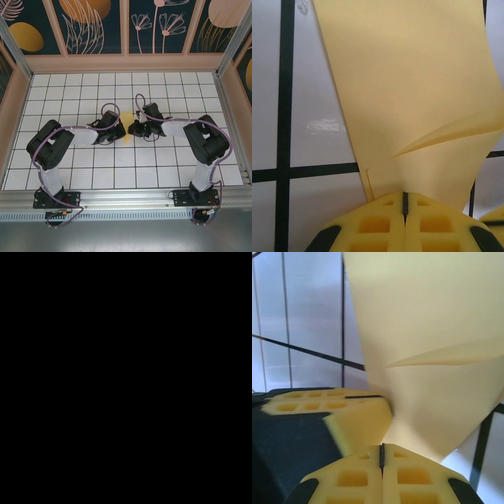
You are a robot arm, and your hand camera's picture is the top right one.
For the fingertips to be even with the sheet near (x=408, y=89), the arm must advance 23 millimeters.
